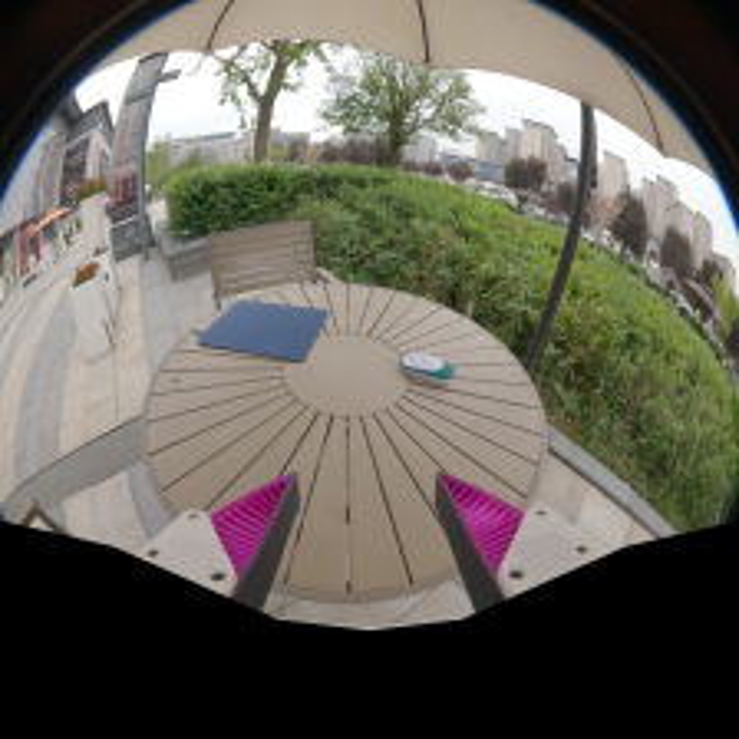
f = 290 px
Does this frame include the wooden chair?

yes

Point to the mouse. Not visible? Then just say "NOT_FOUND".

427,367

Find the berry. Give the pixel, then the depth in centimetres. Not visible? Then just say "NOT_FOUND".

NOT_FOUND

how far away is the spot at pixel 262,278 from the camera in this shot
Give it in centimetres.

about 114.3 cm

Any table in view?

yes

